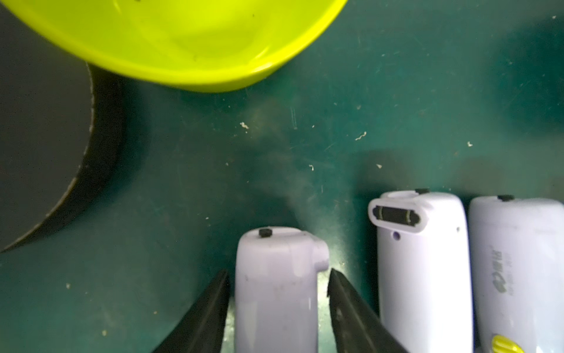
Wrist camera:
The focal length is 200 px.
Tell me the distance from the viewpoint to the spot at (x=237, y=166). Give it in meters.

0.10 m

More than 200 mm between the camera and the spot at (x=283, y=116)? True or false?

false

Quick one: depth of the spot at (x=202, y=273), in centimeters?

10 cm

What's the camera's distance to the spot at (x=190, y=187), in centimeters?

10 cm

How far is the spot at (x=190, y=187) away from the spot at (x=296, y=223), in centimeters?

6 cm

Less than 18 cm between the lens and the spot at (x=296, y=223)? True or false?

true

